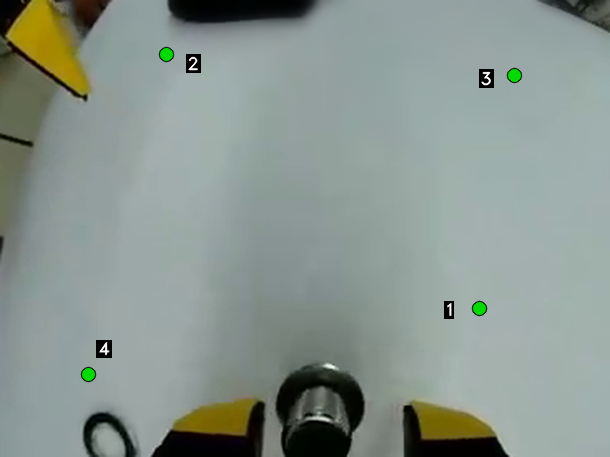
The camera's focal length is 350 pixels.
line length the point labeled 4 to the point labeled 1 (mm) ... 203
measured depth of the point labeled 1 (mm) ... 150
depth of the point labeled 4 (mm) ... 150
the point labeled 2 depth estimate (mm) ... 213
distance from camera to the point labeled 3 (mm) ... 191
